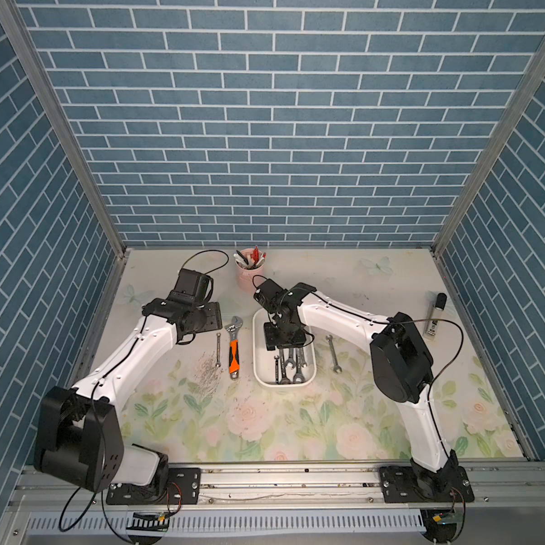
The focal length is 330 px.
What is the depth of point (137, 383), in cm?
51.1
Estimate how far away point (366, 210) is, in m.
1.138
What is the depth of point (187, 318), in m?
0.615
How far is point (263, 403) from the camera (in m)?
0.871
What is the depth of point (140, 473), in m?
0.629
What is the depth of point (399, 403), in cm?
56.5
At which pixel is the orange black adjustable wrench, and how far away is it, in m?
(236, 323), 1.017 m
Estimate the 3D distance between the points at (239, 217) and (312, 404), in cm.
64.7
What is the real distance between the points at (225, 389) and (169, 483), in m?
0.242
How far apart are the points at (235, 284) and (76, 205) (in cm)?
53.8
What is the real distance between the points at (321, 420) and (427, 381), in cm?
35.3
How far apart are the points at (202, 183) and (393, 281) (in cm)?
71.8
